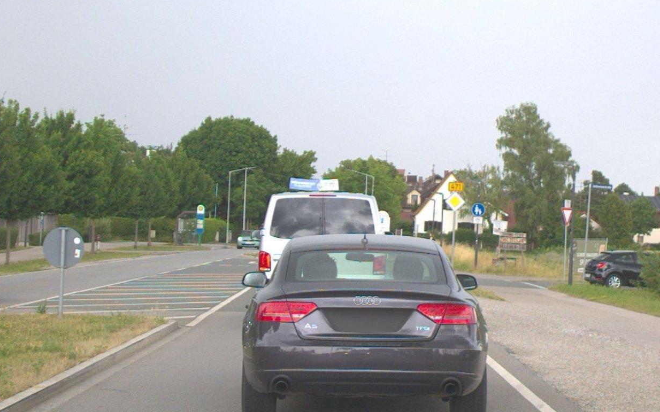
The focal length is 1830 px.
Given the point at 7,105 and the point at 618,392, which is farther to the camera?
the point at 7,105

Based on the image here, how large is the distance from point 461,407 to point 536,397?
285cm

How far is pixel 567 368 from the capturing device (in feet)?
67.9

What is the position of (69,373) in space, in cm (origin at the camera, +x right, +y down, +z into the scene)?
(-236, 151, 1652)

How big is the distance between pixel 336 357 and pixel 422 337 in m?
0.61

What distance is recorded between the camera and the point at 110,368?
58.8 feet

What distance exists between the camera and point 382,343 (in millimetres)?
12727

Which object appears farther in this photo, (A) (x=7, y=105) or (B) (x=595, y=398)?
(A) (x=7, y=105)

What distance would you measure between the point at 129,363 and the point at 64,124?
2302 inches

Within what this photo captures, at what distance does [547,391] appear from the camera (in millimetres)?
16686

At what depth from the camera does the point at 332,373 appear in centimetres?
1256

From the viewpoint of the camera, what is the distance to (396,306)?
41.4 ft

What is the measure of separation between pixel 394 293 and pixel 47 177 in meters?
63.3

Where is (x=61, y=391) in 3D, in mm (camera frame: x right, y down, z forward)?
(-2227, 1530, 15148)

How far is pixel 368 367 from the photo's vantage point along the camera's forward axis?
12526mm

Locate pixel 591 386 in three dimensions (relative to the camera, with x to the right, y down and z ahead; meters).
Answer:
(2.63, 1.80, 18.40)

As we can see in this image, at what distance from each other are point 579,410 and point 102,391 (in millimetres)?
4170

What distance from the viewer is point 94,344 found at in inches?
807

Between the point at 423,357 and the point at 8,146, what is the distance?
52.1 meters

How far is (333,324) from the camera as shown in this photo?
12657 mm
